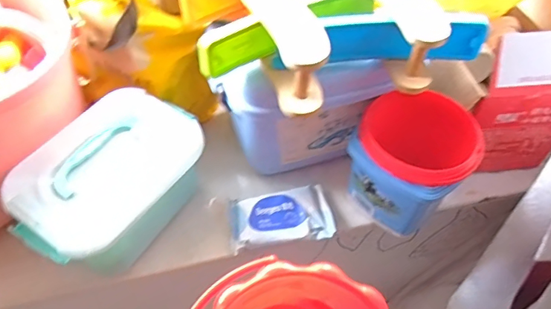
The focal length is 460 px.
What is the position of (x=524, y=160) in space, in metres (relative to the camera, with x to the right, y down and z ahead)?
(0.343, 0.009, 0.639)

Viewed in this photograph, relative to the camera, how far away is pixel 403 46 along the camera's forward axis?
493 millimetres

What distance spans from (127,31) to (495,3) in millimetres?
443

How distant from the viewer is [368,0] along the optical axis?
507mm

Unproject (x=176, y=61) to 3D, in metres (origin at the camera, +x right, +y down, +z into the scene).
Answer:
(-0.126, -0.119, 0.590)

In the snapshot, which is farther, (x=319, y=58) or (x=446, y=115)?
(x=446, y=115)

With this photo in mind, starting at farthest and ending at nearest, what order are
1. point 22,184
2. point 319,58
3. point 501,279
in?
1. point 501,279
2. point 22,184
3. point 319,58

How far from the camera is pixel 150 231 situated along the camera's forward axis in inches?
21.98

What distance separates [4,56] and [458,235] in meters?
0.722

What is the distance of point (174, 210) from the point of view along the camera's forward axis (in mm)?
584

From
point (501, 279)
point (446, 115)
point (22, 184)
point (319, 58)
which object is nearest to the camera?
point (319, 58)

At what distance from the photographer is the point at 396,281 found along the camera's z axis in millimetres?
873

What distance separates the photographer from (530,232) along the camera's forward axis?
53.4 centimetres

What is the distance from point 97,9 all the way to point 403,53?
372 millimetres

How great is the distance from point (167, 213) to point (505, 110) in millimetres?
429

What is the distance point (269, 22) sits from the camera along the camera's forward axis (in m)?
0.470

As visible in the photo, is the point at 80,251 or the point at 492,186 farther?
the point at 492,186

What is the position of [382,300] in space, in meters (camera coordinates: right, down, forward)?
(0.078, 0.106, 0.336)

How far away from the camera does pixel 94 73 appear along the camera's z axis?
628 millimetres

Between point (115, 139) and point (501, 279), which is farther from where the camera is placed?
point (501, 279)

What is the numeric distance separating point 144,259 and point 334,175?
0.273 metres

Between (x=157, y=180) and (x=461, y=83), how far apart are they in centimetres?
38.0

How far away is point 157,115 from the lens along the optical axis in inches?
21.47
